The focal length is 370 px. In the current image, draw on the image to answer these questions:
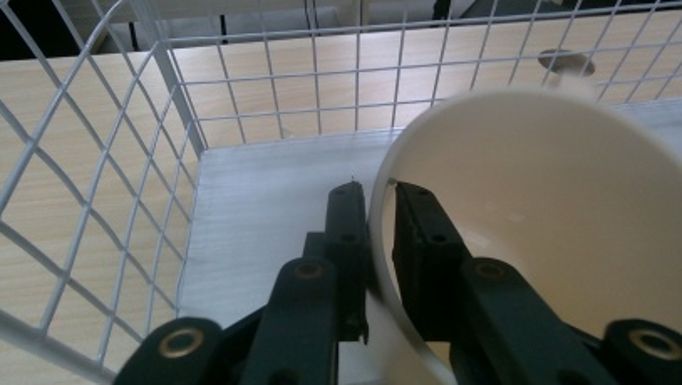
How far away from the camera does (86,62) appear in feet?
1.084

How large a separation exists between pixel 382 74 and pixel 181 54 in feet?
0.620

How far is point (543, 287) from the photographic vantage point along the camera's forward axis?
169mm

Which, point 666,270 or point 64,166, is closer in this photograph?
point 666,270

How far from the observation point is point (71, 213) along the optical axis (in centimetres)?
22.3

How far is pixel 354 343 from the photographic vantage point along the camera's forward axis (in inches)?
6.14

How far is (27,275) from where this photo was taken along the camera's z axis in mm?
196

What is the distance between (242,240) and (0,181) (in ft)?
0.594

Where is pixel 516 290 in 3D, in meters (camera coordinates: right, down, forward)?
(0.031, 0.017, 0.064)

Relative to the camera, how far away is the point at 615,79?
0.984 ft

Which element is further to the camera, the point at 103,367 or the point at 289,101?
the point at 289,101

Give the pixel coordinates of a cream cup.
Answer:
(567, 233)

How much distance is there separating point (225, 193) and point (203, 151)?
0.046m

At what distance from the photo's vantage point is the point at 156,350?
0.180 ft

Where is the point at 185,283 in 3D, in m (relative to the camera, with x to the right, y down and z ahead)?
(-0.076, 0.044, 0.177)

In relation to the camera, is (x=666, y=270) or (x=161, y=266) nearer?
(x=666, y=270)

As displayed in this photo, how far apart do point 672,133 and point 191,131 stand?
0.321 meters

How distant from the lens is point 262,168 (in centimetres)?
22.7
